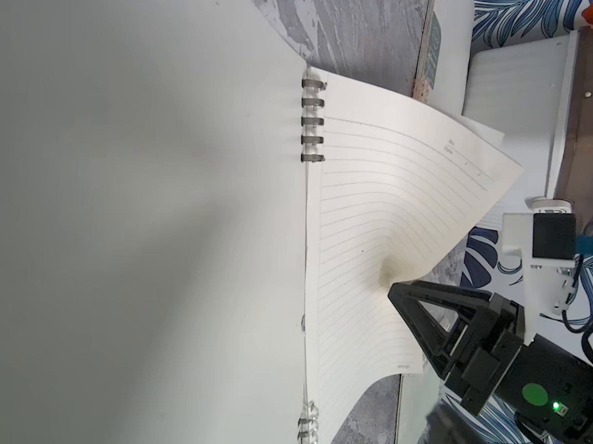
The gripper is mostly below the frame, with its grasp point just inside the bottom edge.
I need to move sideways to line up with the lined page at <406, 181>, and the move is 8.2 centimeters right.
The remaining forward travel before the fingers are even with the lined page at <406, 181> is 21.5 centimeters.
